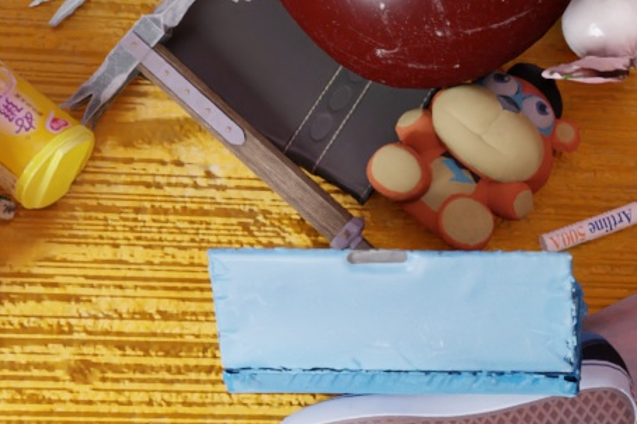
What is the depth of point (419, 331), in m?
0.772
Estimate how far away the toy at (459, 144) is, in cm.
91.8
